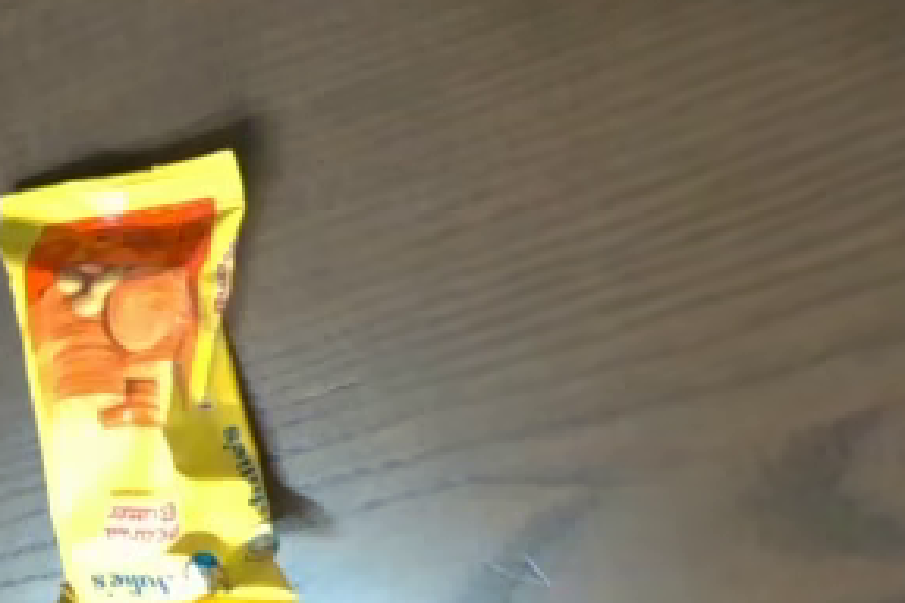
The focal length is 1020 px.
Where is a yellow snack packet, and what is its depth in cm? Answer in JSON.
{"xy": [114, 243], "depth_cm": 24.4}
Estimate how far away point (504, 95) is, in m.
0.258
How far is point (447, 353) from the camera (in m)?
0.267
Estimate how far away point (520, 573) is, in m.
0.276
